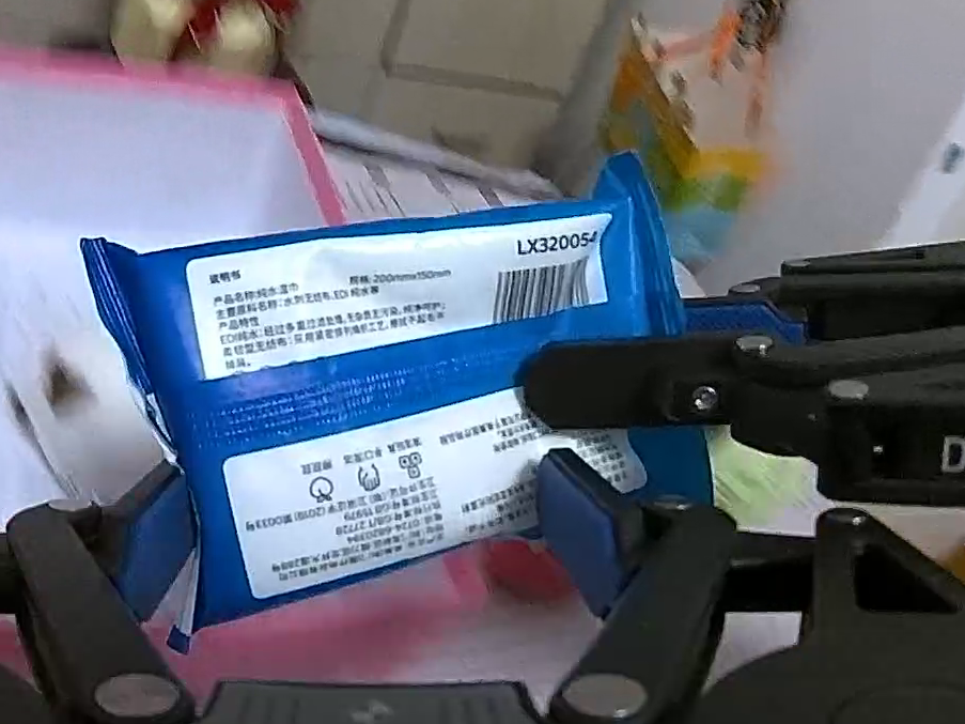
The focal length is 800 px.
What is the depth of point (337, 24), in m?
1.11
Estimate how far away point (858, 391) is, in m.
0.11
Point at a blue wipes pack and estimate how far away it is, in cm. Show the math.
Position in the image: (330, 383)
Edge pixels: (369, 224), (452, 547)
Size in pixels = √((452 - 369)² + (547 - 224)²) = 333 px
Actual size ≈ 6.5 cm
Distance from the camera = focal length × actual size / size in pixels = 800 × 6.5 / 333 = 15.6 cm
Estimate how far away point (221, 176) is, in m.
0.43
